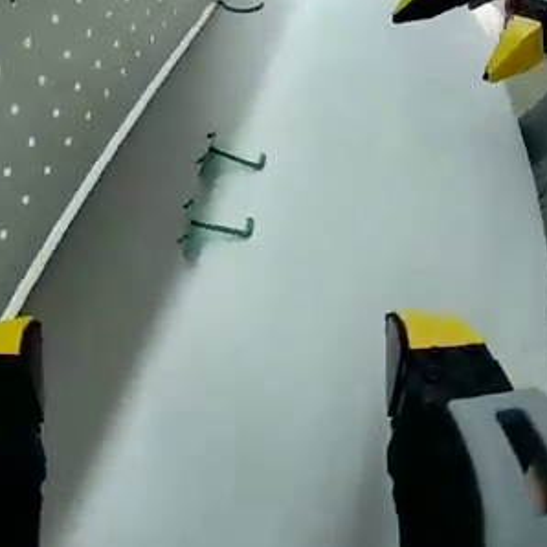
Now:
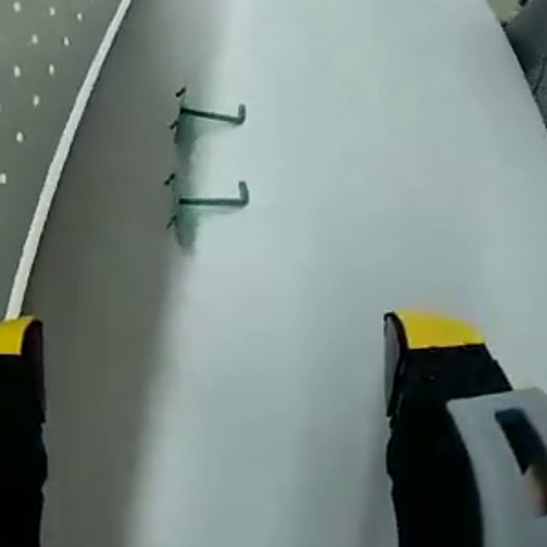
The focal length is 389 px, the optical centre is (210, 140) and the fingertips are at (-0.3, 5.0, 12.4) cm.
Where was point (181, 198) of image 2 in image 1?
[194, 221]
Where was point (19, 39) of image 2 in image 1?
[62, 84]
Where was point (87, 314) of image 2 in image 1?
[87, 309]
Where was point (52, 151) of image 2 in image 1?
[76, 186]
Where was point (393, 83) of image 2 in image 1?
[404, 154]
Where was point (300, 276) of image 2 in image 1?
[288, 302]
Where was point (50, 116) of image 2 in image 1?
[79, 156]
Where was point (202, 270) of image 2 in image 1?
[203, 284]
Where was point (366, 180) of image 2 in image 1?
[363, 232]
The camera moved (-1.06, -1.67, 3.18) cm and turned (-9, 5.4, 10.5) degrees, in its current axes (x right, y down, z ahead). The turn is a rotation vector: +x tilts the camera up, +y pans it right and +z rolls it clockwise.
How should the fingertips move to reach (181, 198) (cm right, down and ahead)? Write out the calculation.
Same point in image 1: (194, 221)
Lens distortion: small
Without the rotation = (194, 221) rotated by (9, -5.4, -10.5) degrees = (167, 164)
Disparity in y = 164 − 198 = -34 px
Pixels from centre = 164 − 140 = 24 px
Depth = (focal length × move down − pixels from centre × move ahead) / disparity = (389 × (-1.67) − 24 × 3.18) / (-34) = (-649.63 − 76.32) / (-34) = -725.95 / (-34) = 21.4 cm
Right of the camera = (x − centre x) × depth / focal length = (181 − 210) × 21.4 / 389 = -1.6 cm
Down from the camera = (y − centre y) × depth / focal length = (198 − 140) × 21.4 / 389 = 3.2 cm
Offset = (right, down, depth) − fingertips = (-1.6, 3.2, 21.4) − (-0.3, 5.0, 12.4) = (-1.3, -1.8, 9.0) cm
Between the fingers? no
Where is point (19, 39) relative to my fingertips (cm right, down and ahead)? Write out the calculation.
Same point in image 1: (62, 84)
Lens distortion: too large to triangulate
Depth ≈ 19.2 cm
Right of the camera ≈ -10.6 cm
Down from the camera ≈ -5.6 cm
Offset = (right, down, depth) − fingertips = (-10.6, -5.6, 19.2) − (-0.3, 5.0, 12.4) = (-10.3, -10.6, 6.8) cm
Between the fingers? no
